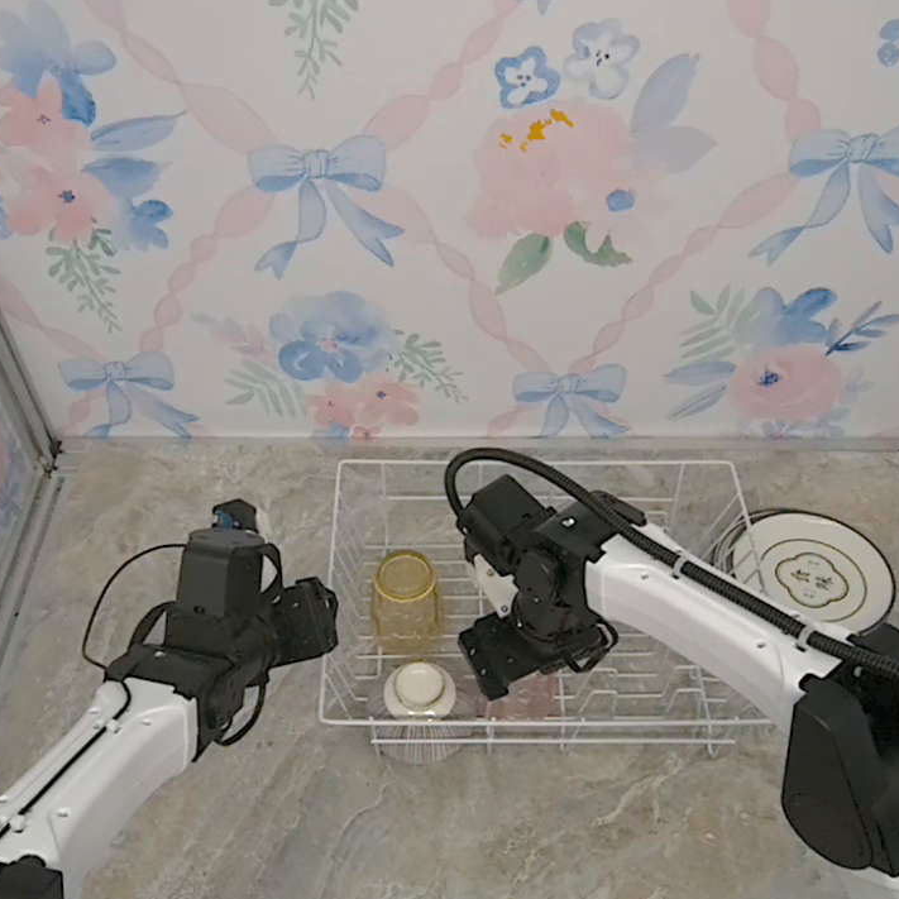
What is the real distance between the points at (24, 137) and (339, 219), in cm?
32.1
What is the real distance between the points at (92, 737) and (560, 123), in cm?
73.4
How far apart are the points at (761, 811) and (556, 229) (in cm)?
64.4
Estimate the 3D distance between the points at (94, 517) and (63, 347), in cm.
21.1
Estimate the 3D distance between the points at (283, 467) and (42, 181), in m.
0.417
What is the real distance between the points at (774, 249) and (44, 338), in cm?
85.8
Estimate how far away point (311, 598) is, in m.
0.799
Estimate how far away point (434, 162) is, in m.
0.976
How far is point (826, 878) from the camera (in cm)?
88.3
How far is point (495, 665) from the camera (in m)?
0.830
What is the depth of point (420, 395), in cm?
121.3
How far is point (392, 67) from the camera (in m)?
0.908
